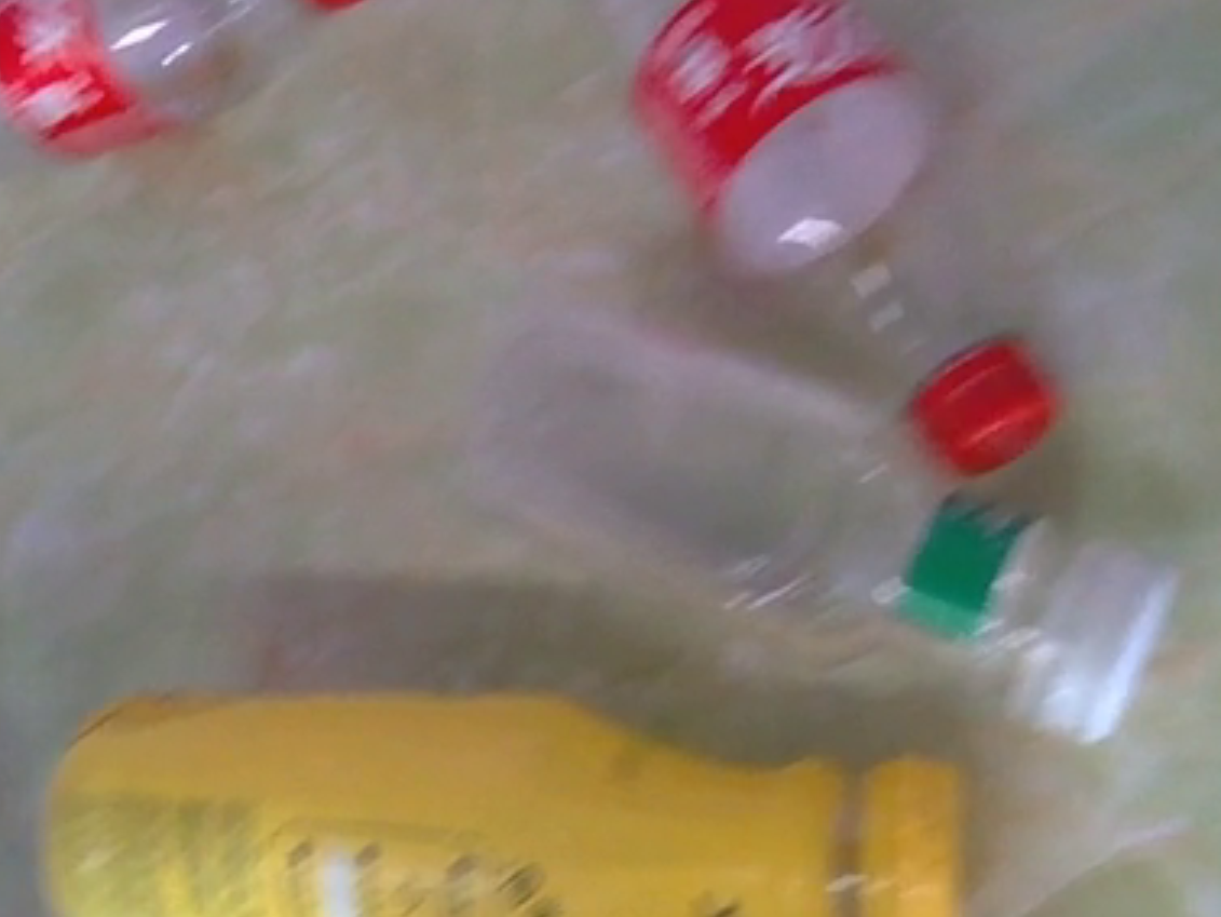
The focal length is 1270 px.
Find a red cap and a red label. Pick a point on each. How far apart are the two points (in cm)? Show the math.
Red cap: at (986, 406), depth ≈ 27.3 cm
Red label: at (769, 40), depth ≈ 29.4 cm
Offset across the image ≈ 9.8 cm
Depth offset = 29.4 − 27.3 = 2.1 cm
Straight-line distance = √(offset across the image² + depth offset²) = √(9.8² + 2.1²) = 10.0 cm
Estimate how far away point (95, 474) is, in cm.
42.6
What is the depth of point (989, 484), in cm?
31.0
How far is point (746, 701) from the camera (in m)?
0.32
